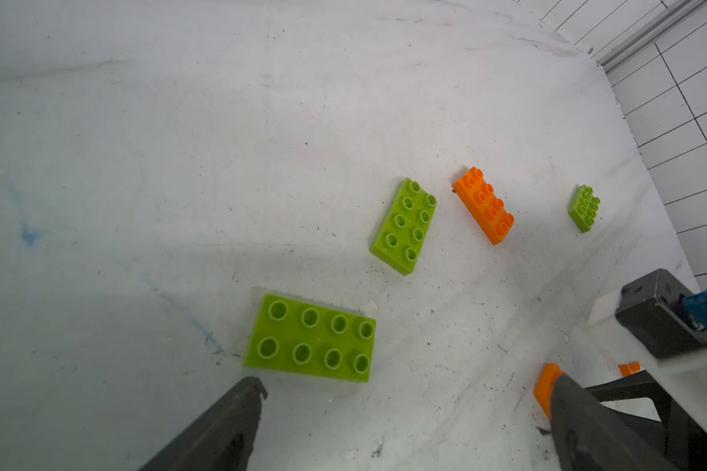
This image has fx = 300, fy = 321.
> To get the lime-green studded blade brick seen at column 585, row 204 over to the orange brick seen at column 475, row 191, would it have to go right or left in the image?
left
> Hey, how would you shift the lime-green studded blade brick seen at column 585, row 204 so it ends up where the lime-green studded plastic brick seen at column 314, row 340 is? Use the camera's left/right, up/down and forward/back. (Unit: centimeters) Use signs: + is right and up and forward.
[-27.7, -7.4, -21.8]
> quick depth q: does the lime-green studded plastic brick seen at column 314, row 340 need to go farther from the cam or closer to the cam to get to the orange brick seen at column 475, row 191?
farther
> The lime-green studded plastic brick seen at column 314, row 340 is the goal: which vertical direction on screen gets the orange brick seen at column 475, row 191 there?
down
